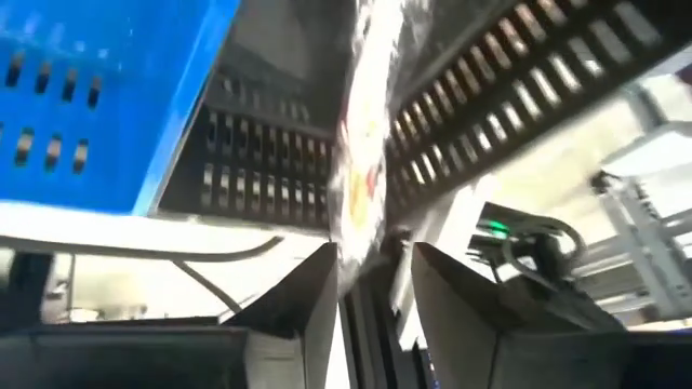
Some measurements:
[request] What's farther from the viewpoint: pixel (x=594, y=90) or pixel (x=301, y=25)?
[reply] Pixel (x=301, y=25)
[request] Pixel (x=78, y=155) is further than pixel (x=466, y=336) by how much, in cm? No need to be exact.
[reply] 5 cm
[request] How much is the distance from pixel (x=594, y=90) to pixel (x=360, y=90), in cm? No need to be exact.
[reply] 7 cm
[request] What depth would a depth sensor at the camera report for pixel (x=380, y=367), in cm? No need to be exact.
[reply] 16 cm
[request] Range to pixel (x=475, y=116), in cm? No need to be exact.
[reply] 14 cm
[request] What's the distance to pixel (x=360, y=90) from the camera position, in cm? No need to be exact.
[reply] 12 cm
